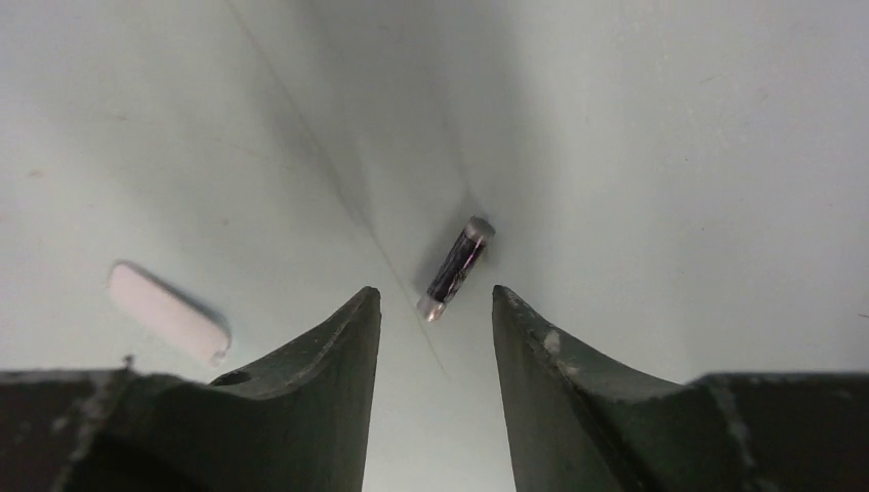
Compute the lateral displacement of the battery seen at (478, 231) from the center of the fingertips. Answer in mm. right 14 millimetres
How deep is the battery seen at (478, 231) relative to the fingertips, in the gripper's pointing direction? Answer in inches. roughly 0.7 inches
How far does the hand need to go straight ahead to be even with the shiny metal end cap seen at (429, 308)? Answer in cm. roughly 0.6 centimetres
